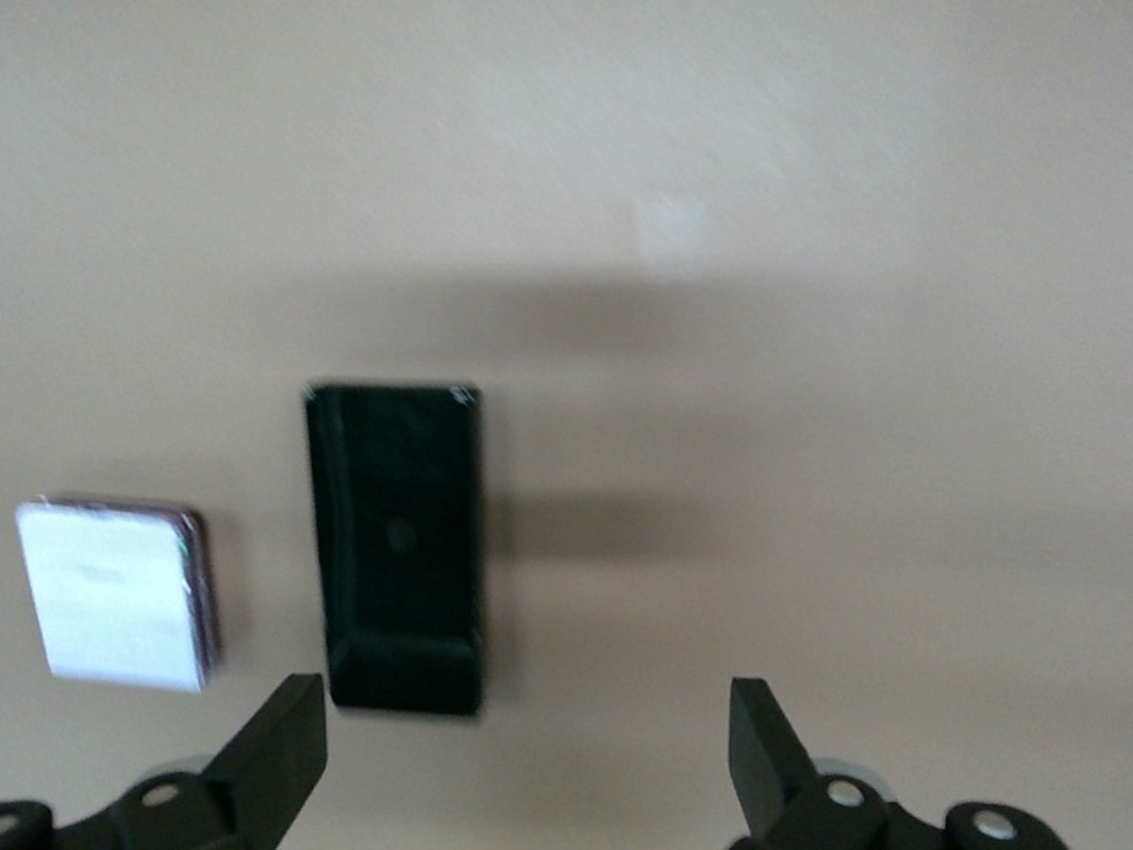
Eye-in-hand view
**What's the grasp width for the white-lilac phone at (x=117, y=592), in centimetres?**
approximately 8.0 centimetres

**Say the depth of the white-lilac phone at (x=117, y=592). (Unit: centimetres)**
approximately 30.6 centimetres

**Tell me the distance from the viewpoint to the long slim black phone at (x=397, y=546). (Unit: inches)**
approximately 11.4 inches

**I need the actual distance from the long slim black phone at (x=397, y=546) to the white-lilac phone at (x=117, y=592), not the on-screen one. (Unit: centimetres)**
approximately 13.4 centimetres

